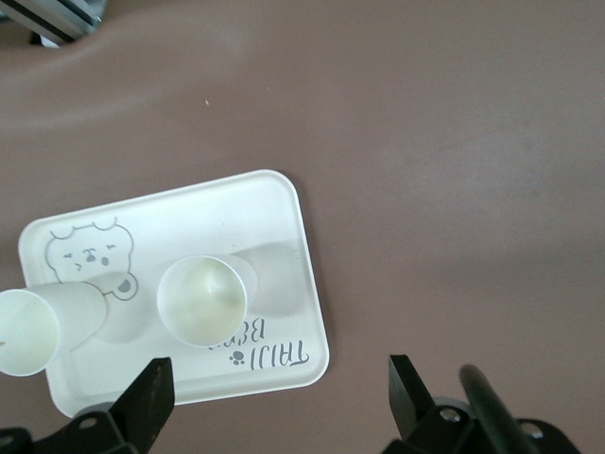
Using depth, how far is point (461,296) from point (359,129)? ~19.3 cm.
What distance separates point (461,296) from the camera? ~35.9 cm.
please estimate depth for point (33,383) ~41.1 cm.
In this image, is point (558,353) over 22 cm away from the camera? Answer yes or no. Yes.
Report the depth value at point (434,195). ~35.8 cm.
the depth at point (359,129)? ~36.2 cm.
Say the depth of point (261,193). ~37.2 cm.
What's the z-distance of point (554,175) from the camera? ~34.6 cm.
